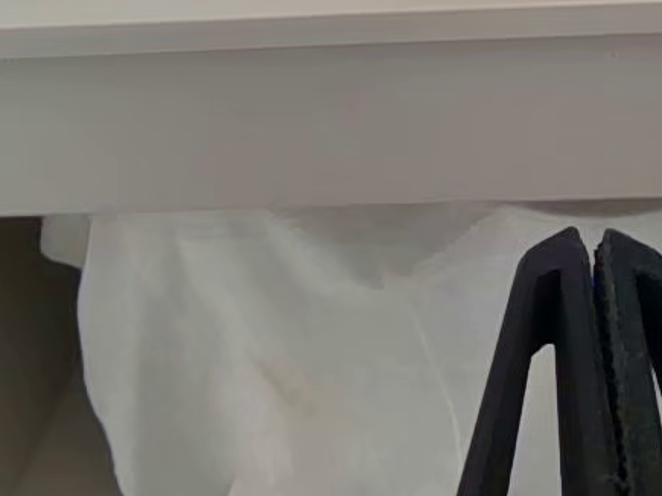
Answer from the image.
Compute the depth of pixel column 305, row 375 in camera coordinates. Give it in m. 0.697 m
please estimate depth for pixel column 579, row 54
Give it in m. 0.412 m
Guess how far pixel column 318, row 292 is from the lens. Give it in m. 0.661 m
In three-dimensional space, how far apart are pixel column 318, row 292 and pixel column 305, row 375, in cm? 6.9 cm
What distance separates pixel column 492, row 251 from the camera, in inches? 24.5 in
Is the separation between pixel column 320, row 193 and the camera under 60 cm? Yes
